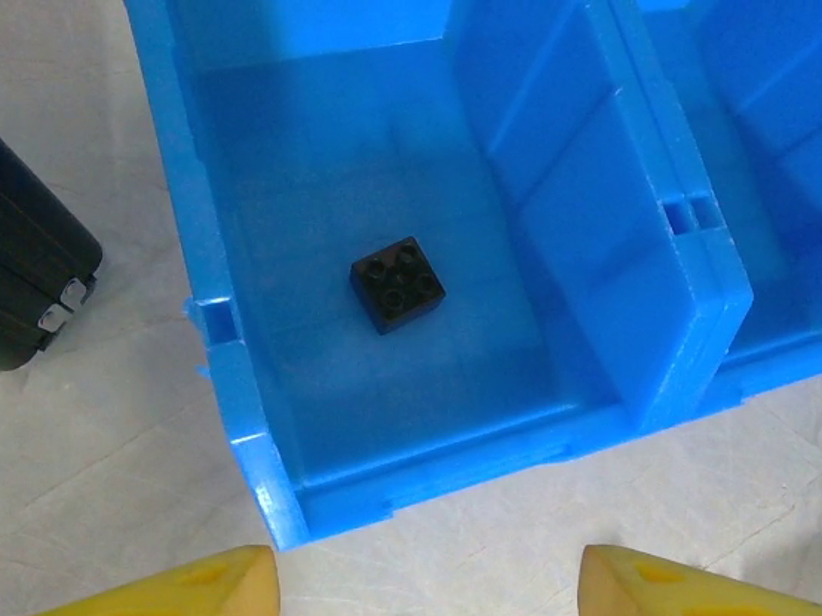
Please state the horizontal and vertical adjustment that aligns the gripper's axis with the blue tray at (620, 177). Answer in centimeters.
Right 6.6cm; up 4.1cm
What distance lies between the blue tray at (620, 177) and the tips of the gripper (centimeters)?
About 15.5cm
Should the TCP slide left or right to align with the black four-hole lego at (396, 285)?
Left
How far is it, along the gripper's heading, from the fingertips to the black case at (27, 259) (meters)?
About 0.120m
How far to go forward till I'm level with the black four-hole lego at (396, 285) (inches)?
About 7.0in
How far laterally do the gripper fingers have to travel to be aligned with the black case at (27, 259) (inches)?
Left 5.2in
